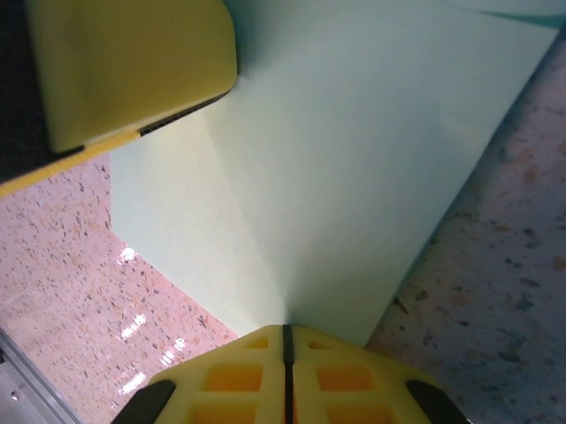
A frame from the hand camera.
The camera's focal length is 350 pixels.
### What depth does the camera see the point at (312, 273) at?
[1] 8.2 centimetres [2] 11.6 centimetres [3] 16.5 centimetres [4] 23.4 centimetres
1

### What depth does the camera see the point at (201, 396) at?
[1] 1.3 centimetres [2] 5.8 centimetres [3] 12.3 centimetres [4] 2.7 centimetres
2

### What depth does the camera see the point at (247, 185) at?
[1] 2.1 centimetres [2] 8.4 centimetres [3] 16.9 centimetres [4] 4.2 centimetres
2

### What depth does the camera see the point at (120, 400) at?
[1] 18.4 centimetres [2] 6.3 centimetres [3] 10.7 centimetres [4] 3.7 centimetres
1

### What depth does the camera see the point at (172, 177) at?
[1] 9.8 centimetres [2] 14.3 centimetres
1

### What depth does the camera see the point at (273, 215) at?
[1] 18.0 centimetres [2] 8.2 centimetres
2

